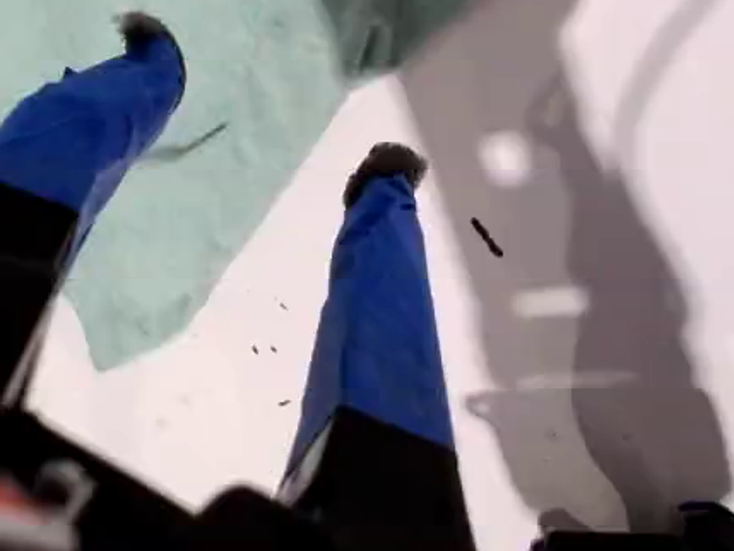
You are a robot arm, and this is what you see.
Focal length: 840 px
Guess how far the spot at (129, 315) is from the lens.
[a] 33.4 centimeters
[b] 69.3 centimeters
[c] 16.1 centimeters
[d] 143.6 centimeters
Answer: a
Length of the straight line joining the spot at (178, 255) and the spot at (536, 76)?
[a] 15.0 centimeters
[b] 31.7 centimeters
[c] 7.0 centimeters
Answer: a
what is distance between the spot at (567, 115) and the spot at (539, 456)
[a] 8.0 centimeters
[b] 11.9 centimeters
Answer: b
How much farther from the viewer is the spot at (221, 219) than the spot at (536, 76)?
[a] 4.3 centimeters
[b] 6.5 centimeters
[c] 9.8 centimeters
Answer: b
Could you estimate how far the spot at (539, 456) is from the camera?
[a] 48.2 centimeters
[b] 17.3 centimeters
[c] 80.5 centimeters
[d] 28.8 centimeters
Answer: d
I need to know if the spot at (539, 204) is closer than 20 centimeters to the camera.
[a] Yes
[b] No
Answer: b
